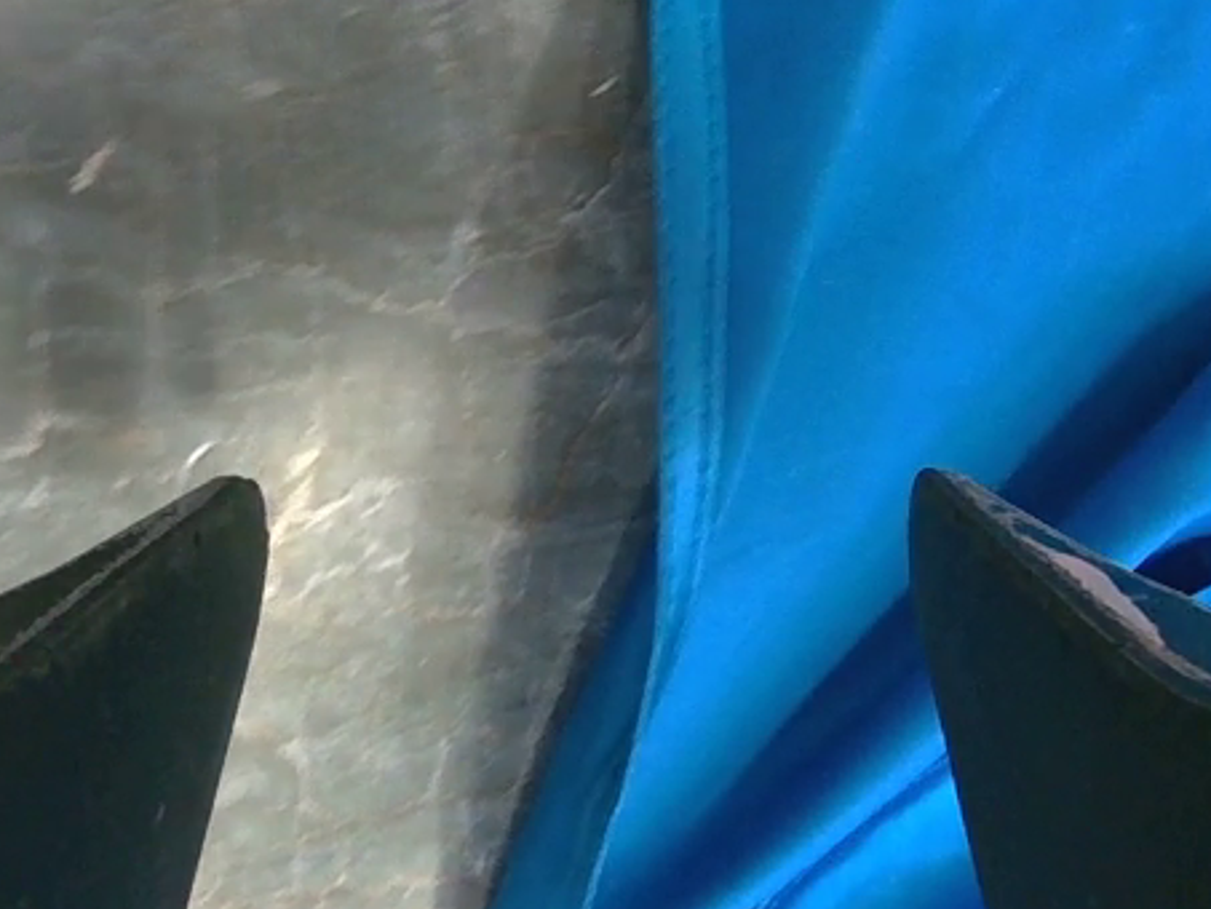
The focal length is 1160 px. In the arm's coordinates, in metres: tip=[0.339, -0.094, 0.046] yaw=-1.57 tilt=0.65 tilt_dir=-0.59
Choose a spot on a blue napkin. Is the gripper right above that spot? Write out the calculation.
Blue napkin: at (1148, 247)
Going straight down, the gripper lands at: (488, 401)
Error right in the image ≈ 0.131 m
Error up in the image ≈ 0.013 m
Image right, in the arm's axes = (cos(yaw), sin(yaw)) = (cos(-1.57), sin(-1.57)) = (0.001, -1.000)
Image up, in the arm's axes = (-sin(yaw), cos(yaw)) = (1.000, 0.001)
Move = error right * image right + error up * image up = 0.131 * (0.001, -1.000) + 0.013 * (1.000, 0.001) = (0.013, -0.131) m
Target = tip + move = (0.339, -0.094) + (0.013, -0.131) = (0.352, -0.225) m
Distance to move = sqrt(0.013^2 + (-0.131)^2) = 0.132 m
Lined up (within 0.02 m)? 0.132 >= 0.02, so no
